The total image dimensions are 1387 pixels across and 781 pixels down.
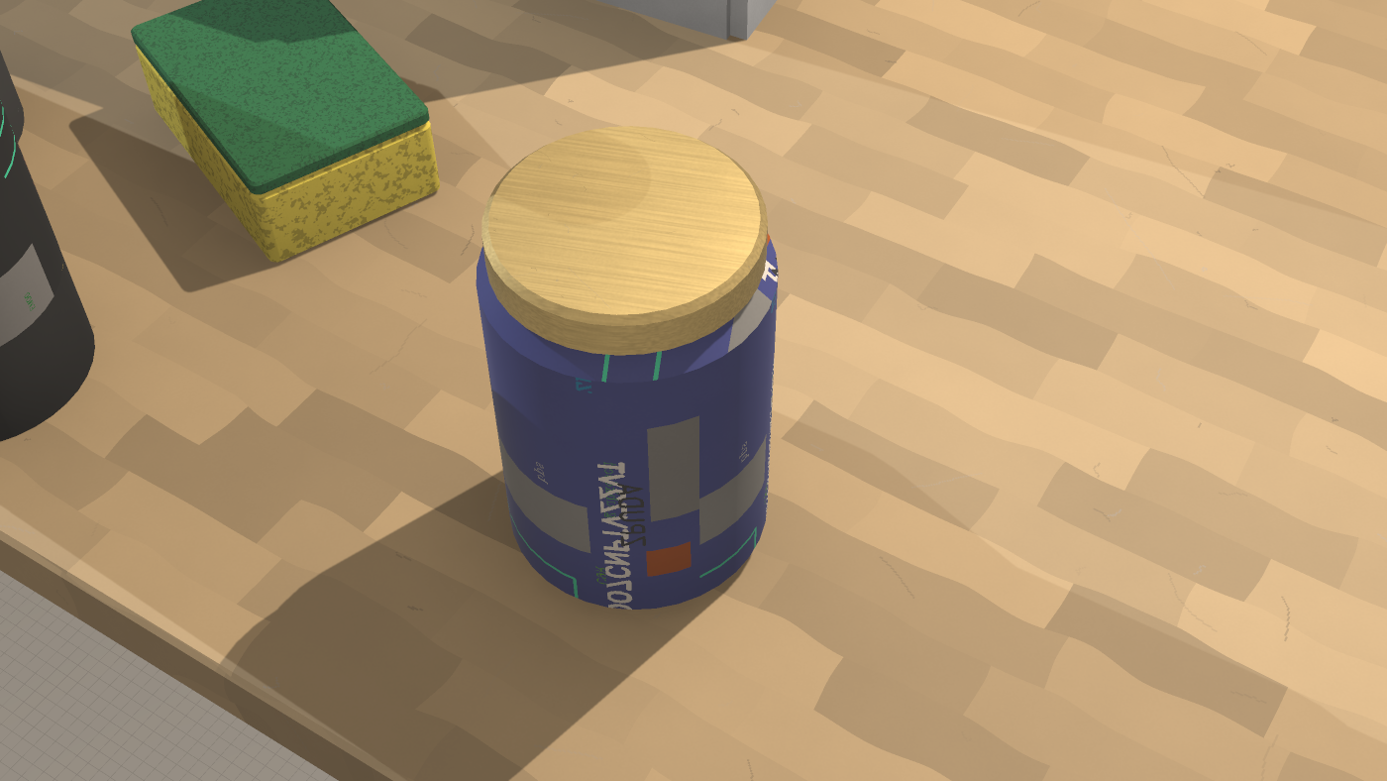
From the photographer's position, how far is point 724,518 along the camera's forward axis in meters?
0.50

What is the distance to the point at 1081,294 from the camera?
61.5cm

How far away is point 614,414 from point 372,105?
226 mm

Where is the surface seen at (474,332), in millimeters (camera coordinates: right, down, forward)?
(-78, -21, 605)

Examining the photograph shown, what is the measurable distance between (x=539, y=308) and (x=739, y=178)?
2.72 inches

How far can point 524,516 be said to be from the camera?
0.51 m

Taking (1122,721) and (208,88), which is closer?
(1122,721)

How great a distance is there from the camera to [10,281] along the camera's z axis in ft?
1.76

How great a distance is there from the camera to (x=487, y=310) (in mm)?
457

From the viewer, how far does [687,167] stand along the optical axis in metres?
0.47

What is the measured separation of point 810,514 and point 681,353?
0.13 metres

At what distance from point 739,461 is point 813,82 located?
0.25 meters

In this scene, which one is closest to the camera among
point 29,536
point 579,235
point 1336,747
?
point 579,235

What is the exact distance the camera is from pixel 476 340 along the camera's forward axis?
602 mm

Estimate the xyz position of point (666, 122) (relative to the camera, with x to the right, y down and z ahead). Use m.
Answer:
(-0.011, -0.106, 0.678)

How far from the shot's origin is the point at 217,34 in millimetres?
651

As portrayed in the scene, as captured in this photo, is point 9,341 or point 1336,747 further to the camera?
point 9,341

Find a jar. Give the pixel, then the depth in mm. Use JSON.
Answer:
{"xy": [631, 362], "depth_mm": 441}
